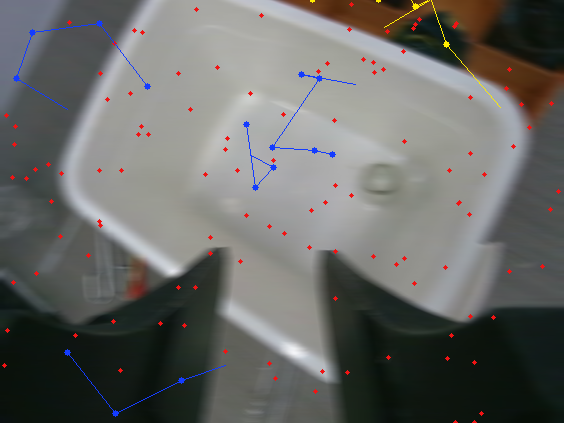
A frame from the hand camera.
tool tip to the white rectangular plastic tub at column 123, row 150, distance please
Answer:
around 26.7 cm
